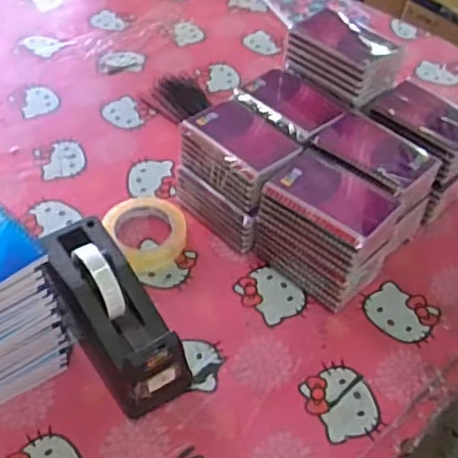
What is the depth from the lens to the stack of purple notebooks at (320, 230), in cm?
74.0
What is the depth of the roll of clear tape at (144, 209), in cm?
79.3
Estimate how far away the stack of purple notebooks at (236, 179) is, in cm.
80.2
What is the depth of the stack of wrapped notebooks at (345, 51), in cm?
83.3
